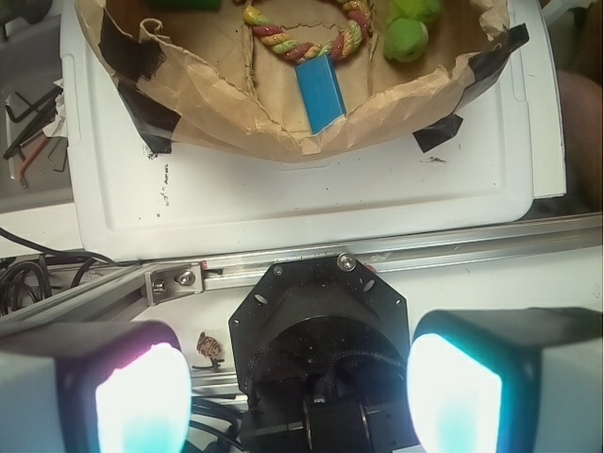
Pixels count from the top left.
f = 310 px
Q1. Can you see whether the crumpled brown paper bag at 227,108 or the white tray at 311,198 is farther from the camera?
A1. The white tray, by depth.

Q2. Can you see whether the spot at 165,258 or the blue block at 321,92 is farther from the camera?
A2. The spot at 165,258, by depth.

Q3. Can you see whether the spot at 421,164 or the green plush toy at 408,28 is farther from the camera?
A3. The spot at 421,164, by depth.

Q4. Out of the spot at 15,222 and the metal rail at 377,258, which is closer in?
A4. The metal rail at 377,258 is closer.

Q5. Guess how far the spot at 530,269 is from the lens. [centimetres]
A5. Depth: 29.4 cm.

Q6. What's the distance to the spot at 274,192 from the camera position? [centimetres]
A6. Estimated at 28.9 cm.

